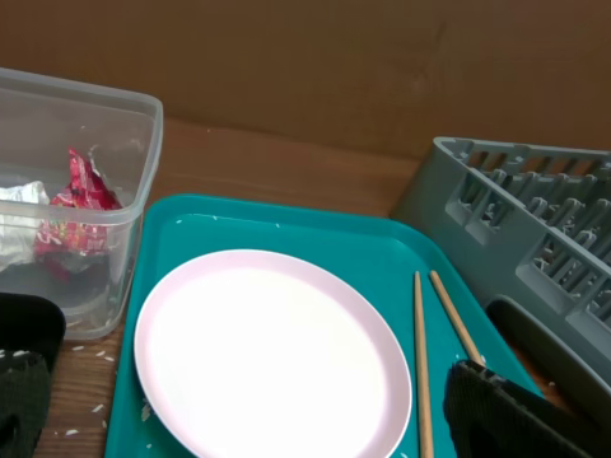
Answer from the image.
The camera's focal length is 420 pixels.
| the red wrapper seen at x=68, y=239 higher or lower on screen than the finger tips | higher |
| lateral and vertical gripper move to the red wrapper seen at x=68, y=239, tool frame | left: 9.9 centimeters, then down: 3.2 centimeters |
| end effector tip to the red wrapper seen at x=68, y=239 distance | 16.7 centimeters |
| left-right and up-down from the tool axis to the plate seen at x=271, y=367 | right: 1.6 centimeters, then down: 13.6 centimeters |
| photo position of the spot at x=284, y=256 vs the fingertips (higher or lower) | higher |
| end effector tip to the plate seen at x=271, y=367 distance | 19.7 centimeters |
